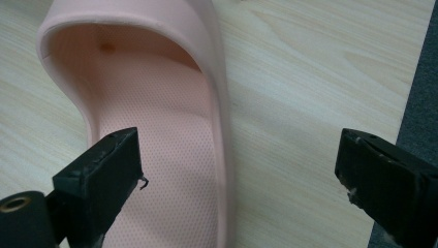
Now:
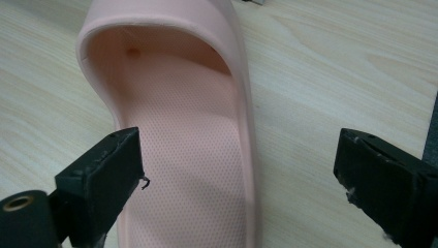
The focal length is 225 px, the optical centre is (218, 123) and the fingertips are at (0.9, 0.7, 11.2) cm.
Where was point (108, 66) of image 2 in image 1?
[77, 63]
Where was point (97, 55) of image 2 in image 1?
[63, 52]
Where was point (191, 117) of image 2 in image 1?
[165, 115]
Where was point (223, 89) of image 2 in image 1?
[198, 87]
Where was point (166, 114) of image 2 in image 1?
[139, 112]
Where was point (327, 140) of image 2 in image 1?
[303, 138]
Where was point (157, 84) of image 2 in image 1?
[130, 81]
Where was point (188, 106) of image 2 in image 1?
[162, 105]
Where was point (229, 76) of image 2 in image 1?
[202, 75]
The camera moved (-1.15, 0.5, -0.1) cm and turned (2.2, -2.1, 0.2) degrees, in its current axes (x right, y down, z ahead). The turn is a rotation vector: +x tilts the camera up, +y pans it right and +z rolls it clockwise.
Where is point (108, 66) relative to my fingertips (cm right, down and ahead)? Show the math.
Match in image 1: (77, 63)
Lens distortion: small
Corrected for the turn = (77, 63) rotated by (-2.2, 2.1, -0.2) degrees = (89, 74)
Parallax in x = 89 - 108 = -19 px
Pixels from centre = 89 - 218 = -129 px
Depth = (focal length × move right - pixels from centre × move ahead) / parallax = (225 × (-1.15) - (-129) × (-0.1)) / (-19) = (-258.75 - 12.9) / (-19) = -271.65 / (-19) = 14.3 cm
Right of the camera = (x - centre x) × depth / focal length = (108 - 218) × 14.3 / 225 = -7.0 cm
Down from the camera = (y - centre y) × depth / focal length = (66 - 123) × 14.3 / 225 = -3.6 cm
From the fingertips = (right, down, depth) - fingertips = (-7.0, -3.6, 14.3) - (0.9, 0.7, 11.2) = (-7.9, -4.3, 3.1) cm
Between the fingers? no
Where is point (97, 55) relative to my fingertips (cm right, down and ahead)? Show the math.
Match in image 1: (63, 52)
Lens distortion: small
Corrected for the turn = (63, 52) rotated by (-2.2, 2.1, -0.2) degrees = (76, 63)
Parallax in x = 76 - 97 = -21 px
Pixels from centre = 76 - 218 = -142 px
Depth = (focal length × move right - pixels from centre × move ahead) / parallax = (225 × (-1.15) - (-142) × (-0.1)) / (-21) = (-258.75 - 14.2) / (-21) = -272.95 / (-21) = 13.0 cm
Right of the camera = (x - centre x) × depth / focal length = (97 - 218) × 13.0 / 225 = -7.0 cm
Down from the camera = (y - centre y) × depth / focal length = (55 - 123) × 13.0 / 225 = -3.9 cm
From the fingertips = (right, down, depth) - fingertips = (-7.0, -3.9, 13.0) - (0.9, 0.7, 11.2) = (-7.9, -4.6, 1.8) cm
Between the fingers? no
